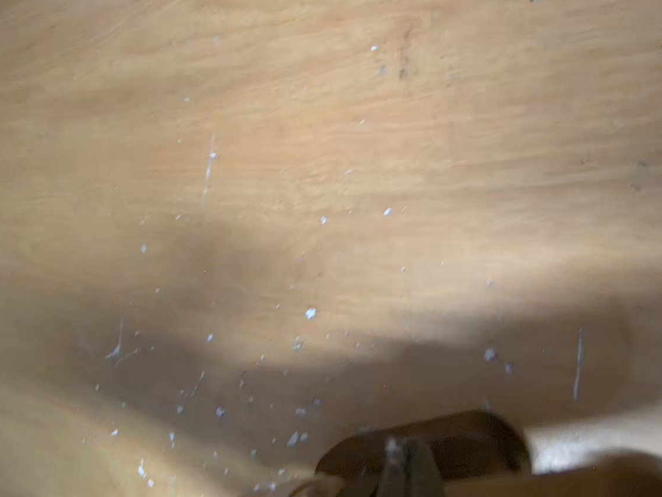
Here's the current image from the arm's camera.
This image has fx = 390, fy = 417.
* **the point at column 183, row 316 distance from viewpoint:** 34.3 cm
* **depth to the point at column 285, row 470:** 27.7 cm
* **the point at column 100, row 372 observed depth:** 42.3 cm
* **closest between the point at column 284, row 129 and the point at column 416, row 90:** the point at column 416, row 90
